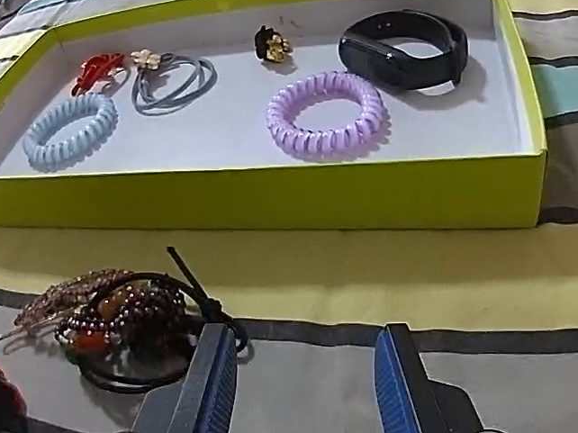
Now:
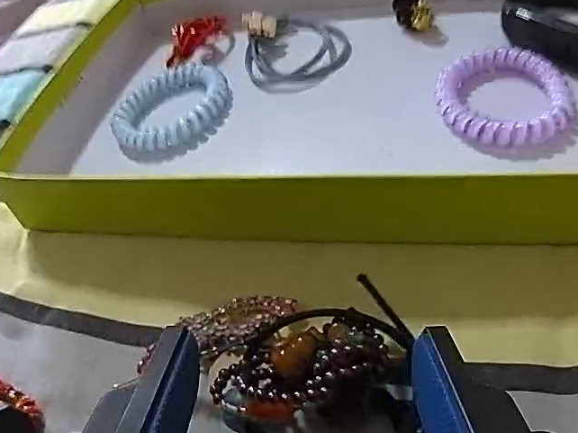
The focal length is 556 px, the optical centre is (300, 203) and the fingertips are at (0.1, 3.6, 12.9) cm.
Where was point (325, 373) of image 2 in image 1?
[125, 313]
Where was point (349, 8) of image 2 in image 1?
[225, 44]
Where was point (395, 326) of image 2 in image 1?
[193, 287]
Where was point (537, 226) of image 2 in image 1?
[319, 212]
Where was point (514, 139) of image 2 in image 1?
[322, 146]
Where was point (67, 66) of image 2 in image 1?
out of view
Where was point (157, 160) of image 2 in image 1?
[53, 170]
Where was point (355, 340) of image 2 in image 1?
[150, 291]
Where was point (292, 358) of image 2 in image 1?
[111, 307]
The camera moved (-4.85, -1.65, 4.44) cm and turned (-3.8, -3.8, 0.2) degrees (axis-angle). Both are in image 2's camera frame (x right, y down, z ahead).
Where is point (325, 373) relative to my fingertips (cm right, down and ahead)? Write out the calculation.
Match in image 1: (125, 313)
Lens distortion: too large to triangulate
Depth by eye ≈ 12.8 cm
Right of the camera ≈ 0.6 cm
Down from the camera ≈ 4.1 cm
From the fingertips = (right, down, depth) − fingertips = (0.6, 4.1, 12.8) − (0.1, 3.6, 12.9) = (0.5, 0.5, -0.1) cm
Between the fingers? yes
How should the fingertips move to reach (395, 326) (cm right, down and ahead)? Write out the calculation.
Match in image 1: (193, 287)
Lens distortion: small
Corrected for the turn = (193, 287) rotated by (3.8, 3.8, -0.2) degrees = (232, 249)
Disparity in x = 232 − 395 = -163 px
Pixels from centre = 232 − 300 = -68 px
Depth = (focal length × move right − pixels from centre × move ahead) ÷ disparity = (556 × (-4.85) − (-68) × 4.44) ÷ (-163) = (-2696.6 − (-301.92)) ÷ (-163) = -2394.68 ÷ (-163) = 14.7 cm
Right of the camera ≈ 2.6 cm
Down from the camera ≈ 3.4 cm
From the fingertips = (right, down, depth) − fingertips = (2.6, 3.4, 14.7) − (0.1, 3.6, 12.9) = (2.5, -0.2, 1.8) cm
Between the fingers? no
